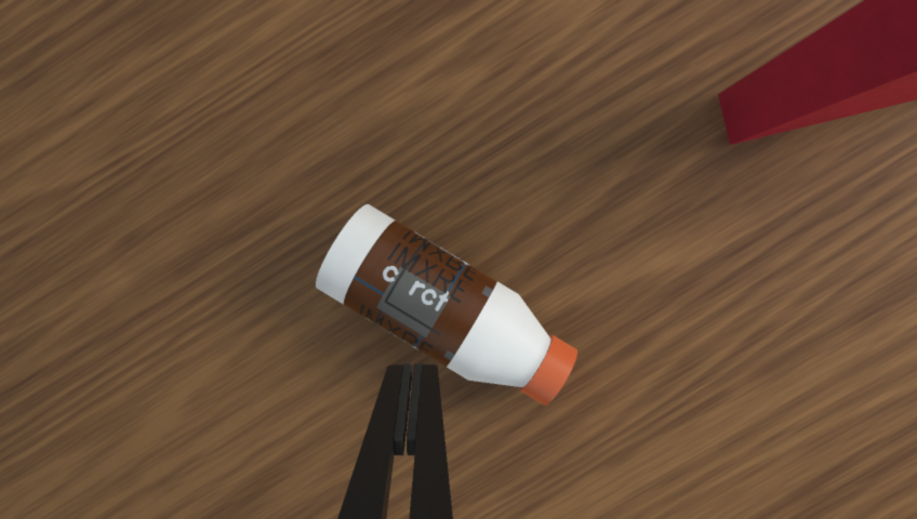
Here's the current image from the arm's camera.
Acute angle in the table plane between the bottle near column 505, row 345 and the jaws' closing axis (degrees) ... 31
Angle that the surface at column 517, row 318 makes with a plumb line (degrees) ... 41
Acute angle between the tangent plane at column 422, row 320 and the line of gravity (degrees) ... 72
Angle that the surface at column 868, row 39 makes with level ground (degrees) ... 90
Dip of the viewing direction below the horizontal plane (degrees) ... 86
